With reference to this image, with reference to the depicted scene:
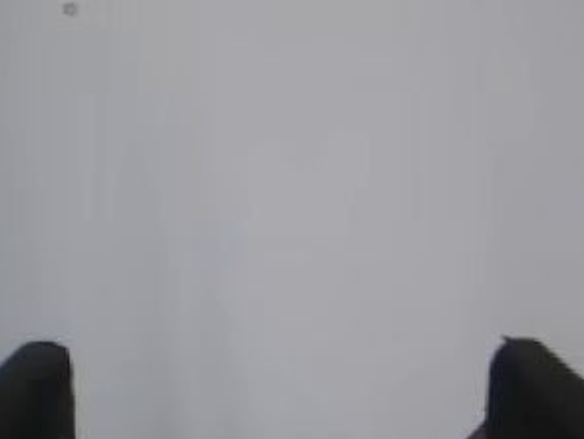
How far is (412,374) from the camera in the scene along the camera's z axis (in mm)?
379

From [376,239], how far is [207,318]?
75 mm

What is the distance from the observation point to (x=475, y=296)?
1.282 ft

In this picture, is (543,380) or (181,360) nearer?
(543,380)

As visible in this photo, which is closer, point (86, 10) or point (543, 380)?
point (543, 380)

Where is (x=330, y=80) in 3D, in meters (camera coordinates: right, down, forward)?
(0.017, -0.060, 0.415)

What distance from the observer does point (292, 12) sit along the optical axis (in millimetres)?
424

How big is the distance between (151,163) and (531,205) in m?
0.156

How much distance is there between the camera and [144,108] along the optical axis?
0.404m

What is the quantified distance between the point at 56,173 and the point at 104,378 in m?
0.085

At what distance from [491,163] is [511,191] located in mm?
14

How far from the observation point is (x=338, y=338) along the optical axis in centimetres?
38.1

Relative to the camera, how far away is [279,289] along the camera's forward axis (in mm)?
385

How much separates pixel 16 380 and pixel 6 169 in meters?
0.299

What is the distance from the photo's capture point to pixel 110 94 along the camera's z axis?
40.4 centimetres

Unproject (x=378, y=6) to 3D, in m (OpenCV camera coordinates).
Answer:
(0.038, -0.094, 0.429)

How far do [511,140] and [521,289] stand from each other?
0.211 ft

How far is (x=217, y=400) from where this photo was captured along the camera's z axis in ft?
1.213

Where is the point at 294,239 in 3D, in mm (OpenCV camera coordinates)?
(1, 8, 391)

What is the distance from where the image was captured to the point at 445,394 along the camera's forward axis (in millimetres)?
378
